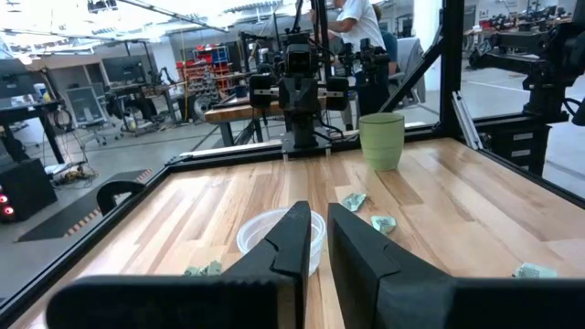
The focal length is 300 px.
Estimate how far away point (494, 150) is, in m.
0.73
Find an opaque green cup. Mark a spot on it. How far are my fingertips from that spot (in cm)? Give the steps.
Where the fingertips would meet: pixel (322, 218), depth ~ 11.0 cm
Opaque green cup: pixel (380, 124), depth ~ 56.6 cm
Ahead = object depth - fingertip depth = 56.6 - 11.0 = 45.6 cm
Right of the fingertips ~ 15.4 cm
Down from the fingertips ~ -10.0 cm
Distance = sqrt(ahead**2 + right**2 + down**2) = sqrt(45.6**2 + 15.4**2 + (-10.0)**2) = 49.2 cm
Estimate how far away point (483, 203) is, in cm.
44.2
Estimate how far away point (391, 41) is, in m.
2.35
